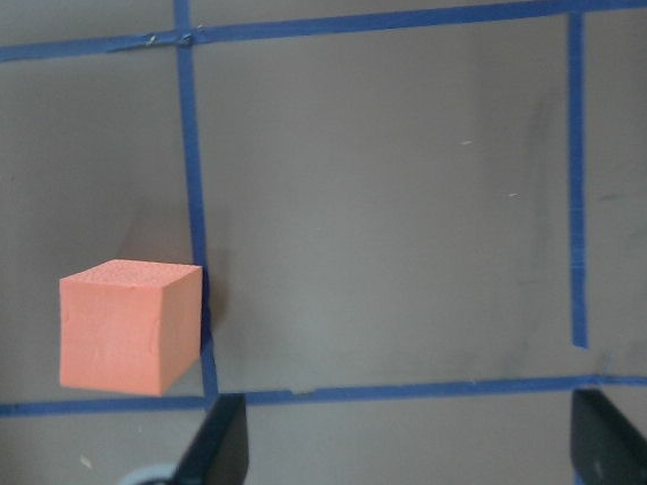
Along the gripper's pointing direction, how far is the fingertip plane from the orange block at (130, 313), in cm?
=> Roughly 12.7 centimeters.
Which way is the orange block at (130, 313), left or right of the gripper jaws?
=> Left.
